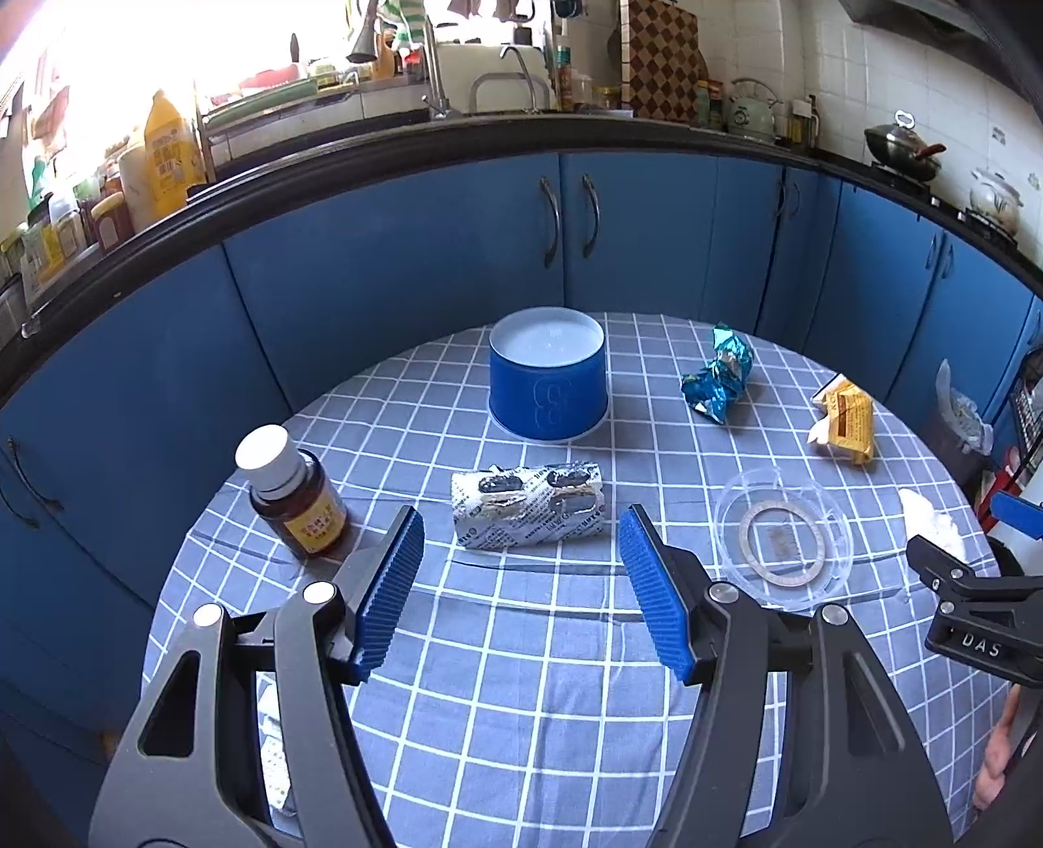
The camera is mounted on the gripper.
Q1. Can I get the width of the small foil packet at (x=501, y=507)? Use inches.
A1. About 1.5 in, judging by the image.

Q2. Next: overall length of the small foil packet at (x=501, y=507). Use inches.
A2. My estimate is 2.9 in.

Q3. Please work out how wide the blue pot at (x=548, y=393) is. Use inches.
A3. My estimate is 2.8 in.

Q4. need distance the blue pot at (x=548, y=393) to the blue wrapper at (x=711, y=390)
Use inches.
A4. approx 4.3 in

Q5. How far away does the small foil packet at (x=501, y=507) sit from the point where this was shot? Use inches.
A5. It's 7.5 in away.

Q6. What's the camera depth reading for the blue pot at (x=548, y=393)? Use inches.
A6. 9.0 in.

